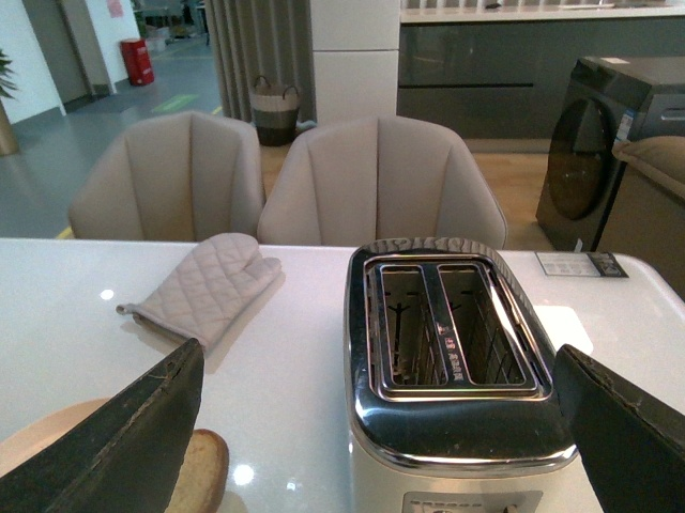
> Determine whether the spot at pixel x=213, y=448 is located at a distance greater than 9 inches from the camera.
yes
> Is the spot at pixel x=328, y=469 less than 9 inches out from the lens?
no
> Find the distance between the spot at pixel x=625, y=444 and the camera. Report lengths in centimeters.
7.7
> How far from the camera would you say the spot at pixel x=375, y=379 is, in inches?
11.3
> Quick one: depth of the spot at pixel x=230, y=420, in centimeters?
48.5
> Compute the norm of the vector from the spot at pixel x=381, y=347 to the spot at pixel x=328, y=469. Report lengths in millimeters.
199
